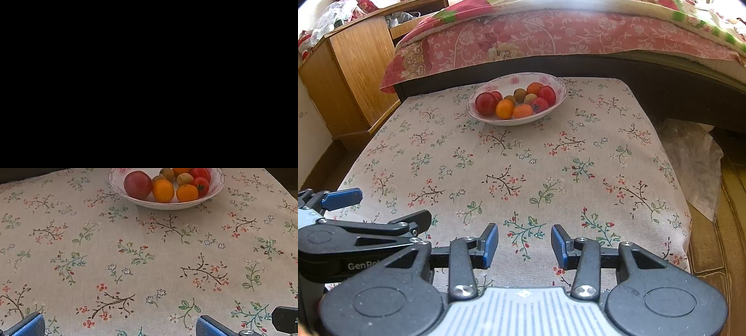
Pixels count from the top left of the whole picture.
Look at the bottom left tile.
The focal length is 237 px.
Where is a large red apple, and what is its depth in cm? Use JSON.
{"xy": [138, 185], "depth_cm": 32.1}
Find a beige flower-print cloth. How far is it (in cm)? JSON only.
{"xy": [123, 252], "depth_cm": 29.0}
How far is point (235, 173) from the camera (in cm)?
39.0
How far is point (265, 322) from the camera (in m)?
0.20
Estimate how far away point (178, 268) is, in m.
0.27
